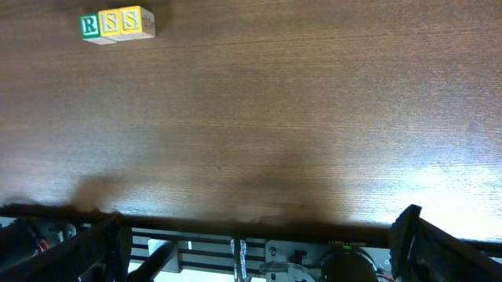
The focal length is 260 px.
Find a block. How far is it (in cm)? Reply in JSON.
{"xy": [138, 19], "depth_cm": 31.5}
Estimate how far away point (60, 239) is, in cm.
40.1
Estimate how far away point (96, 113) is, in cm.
38.5
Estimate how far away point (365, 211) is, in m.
0.32
